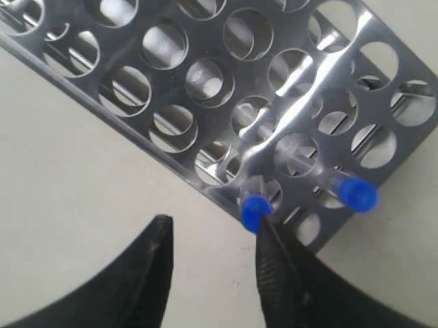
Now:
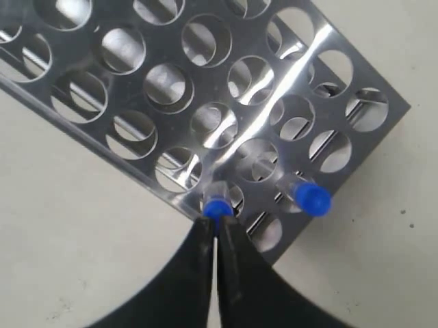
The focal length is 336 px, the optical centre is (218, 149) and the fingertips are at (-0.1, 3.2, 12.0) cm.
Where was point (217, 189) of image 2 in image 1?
[254, 184]
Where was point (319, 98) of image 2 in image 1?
[363, 91]
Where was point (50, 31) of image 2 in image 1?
[98, 28]
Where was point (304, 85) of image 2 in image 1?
[346, 78]
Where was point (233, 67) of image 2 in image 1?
[273, 60]
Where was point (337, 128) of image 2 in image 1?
[380, 122]
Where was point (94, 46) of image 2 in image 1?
[137, 42]
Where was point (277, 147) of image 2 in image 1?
[318, 142]
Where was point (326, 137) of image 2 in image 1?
[367, 132]
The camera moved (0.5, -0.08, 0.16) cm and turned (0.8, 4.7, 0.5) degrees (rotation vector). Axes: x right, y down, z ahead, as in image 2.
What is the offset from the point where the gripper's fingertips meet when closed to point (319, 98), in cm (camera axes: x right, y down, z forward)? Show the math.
Same point in image 1: (363, 91)
Lens distortion: small, but the parallax is too slight for a reliable depth
Estimated depth: about 15.1 cm
Right of the camera = (x - centre x) * depth / focal length = (319 - 218) * 15.1 / 336 = 4.5 cm
Down from the camera = (y - centre y) * depth / focal length = (98 - 149) * 15.1 / 336 = -2.3 cm
Offset = (right, down, depth) - fingertips = (4.5, -2.3, 15.1) - (-0.1, 3.2, 12.0) = (4.6, -5.5, 3.1) cm
Would the fingertips close on that exact spot? no
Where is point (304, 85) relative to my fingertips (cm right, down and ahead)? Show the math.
Same point in image 1: (346, 78)
Lens distortion: small
Corrected for the turn = (346, 78) rotated by (-0.8, -4.7, -0.5) degrees = (314, 84)
Shift in x = 314 - 304 = 10 px
Pixels from centre = 314 - 218 = 96 px
Depth = (focal length * move right - pixels from centre * move ahead) / shift = (336 * 0.5 - 96 * 0.16) / 10 = (168 - 15.36) / 10 = 152.64 / 10 = 15.3 cm
Right of the camera = (x - centre x) * depth / focal length = (304 - 218) * 15.3 / 336 = 3.9 cm
Down from the camera = (y - centre y) * depth / focal length = (85 - 149) * 15.3 / 336 = -2.9 cm
Offset = (right, down, depth) - fingertips = (3.9, -2.9, 15.3) - (-0.1, 3.2, 12.0) = (4.0, -6.1, 3.3) cm
Would the fingertips close on that exact spot? no
